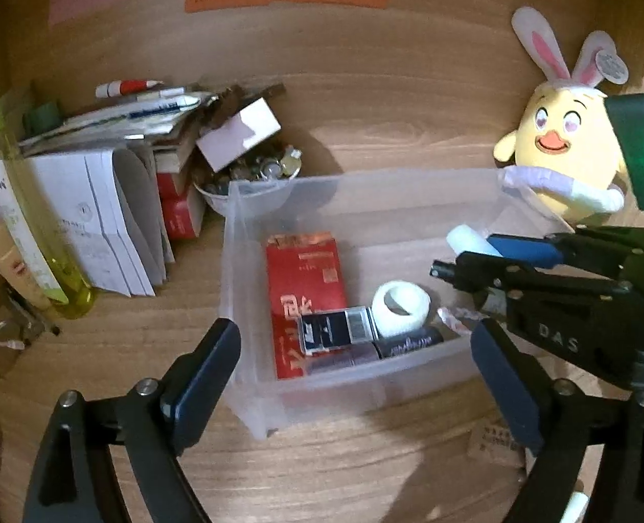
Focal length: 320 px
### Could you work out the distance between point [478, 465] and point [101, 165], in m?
0.301 m

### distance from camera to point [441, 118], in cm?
34.2 cm

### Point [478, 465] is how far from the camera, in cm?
14.5 cm

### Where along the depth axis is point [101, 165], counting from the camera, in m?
0.160 m

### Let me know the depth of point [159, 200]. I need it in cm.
23.9 cm

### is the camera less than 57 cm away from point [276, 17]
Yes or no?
Yes

